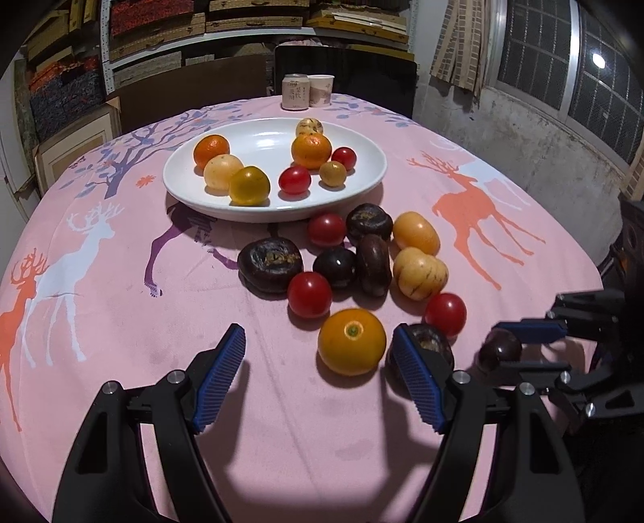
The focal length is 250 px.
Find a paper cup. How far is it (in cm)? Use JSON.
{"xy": [320, 82], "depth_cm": 47.8}
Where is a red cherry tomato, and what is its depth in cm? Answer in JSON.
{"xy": [309, 293], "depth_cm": 14.5}
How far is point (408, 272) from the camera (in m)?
0.154
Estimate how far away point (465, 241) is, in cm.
22.1
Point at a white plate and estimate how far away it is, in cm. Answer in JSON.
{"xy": [262, 142], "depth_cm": 32.9}
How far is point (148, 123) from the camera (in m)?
0.922
